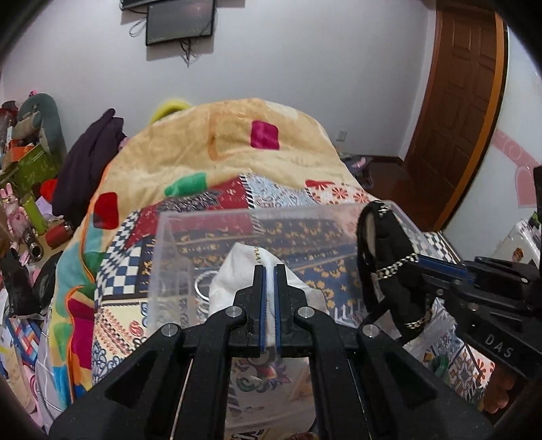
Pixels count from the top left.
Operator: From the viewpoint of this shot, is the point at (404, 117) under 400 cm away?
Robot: yes
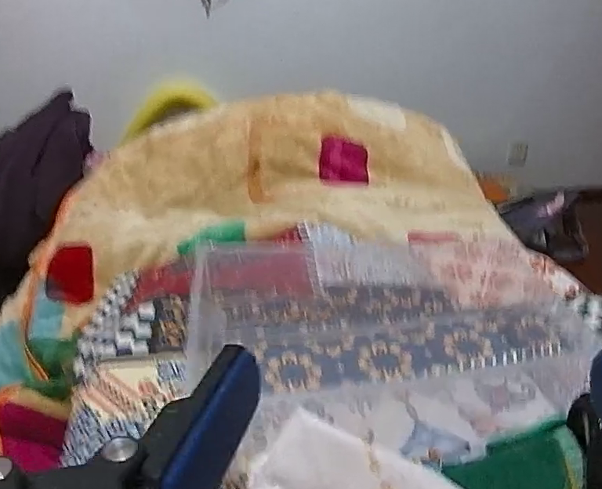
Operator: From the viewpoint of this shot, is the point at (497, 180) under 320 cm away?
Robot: yes
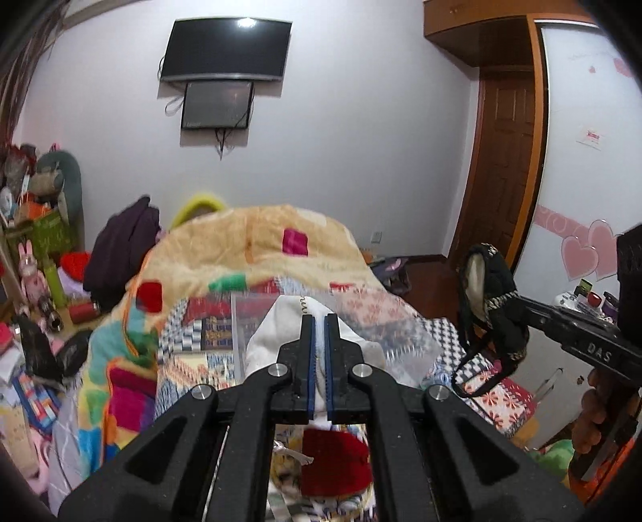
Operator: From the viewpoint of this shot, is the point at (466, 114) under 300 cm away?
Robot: yes
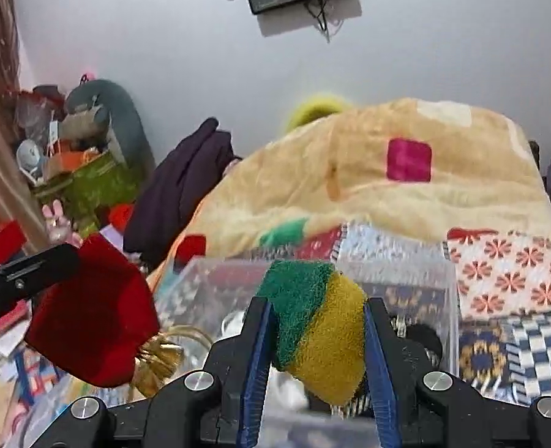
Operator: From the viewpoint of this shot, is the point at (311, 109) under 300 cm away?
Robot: yes
